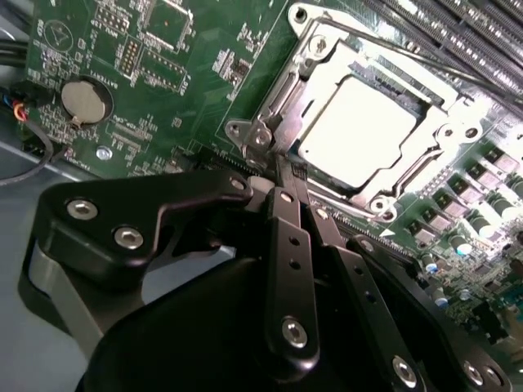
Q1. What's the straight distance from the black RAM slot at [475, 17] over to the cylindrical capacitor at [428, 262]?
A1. 0.124 m

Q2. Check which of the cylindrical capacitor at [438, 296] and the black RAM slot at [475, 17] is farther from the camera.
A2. the cylindrical capacitor

